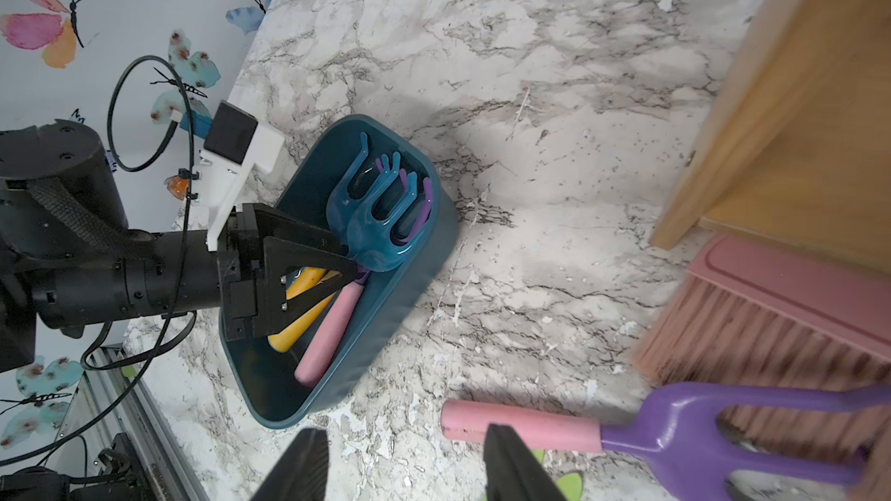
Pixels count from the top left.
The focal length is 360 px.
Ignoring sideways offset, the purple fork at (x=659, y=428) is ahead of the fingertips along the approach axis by 2.8 inches.
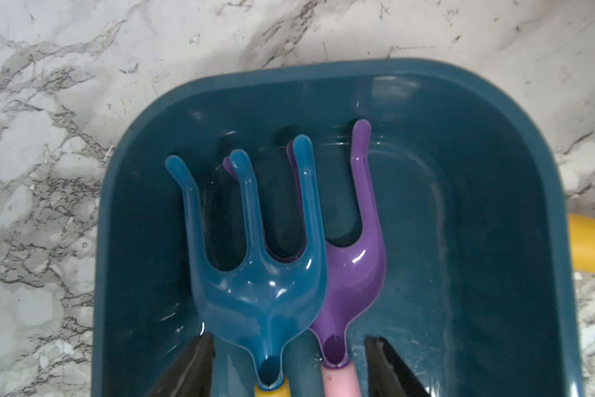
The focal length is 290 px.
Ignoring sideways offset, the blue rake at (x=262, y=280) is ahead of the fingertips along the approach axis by 1.2 inches.
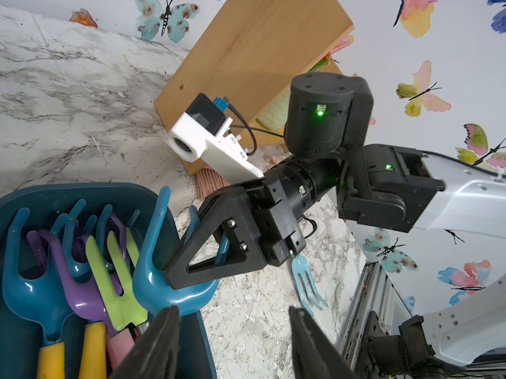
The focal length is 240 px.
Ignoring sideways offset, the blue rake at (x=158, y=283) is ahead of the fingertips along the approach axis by 2.3 inches.
